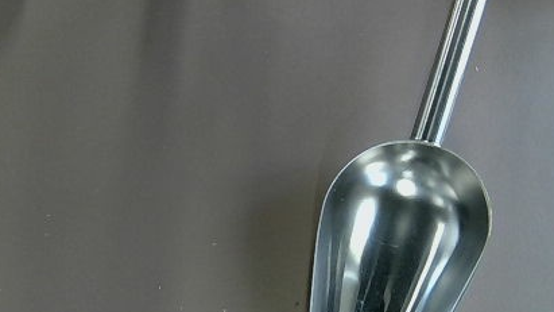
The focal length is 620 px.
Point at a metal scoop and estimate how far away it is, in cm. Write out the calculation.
Position in the image: (406, 214)
Endpoints: (359, 157), (489, 211)
Size in the image = sqrt((489 - 359)**2 + (211 - 157)**2) = 141 px
Real size ~ 8.0 cm
Depth = focal length * real size / size in the image = 620 * 8.0 / 141 = 35.2 cm
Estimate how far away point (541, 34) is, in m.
0.404
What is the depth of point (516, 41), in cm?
40.3
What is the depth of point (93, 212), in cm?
39.1
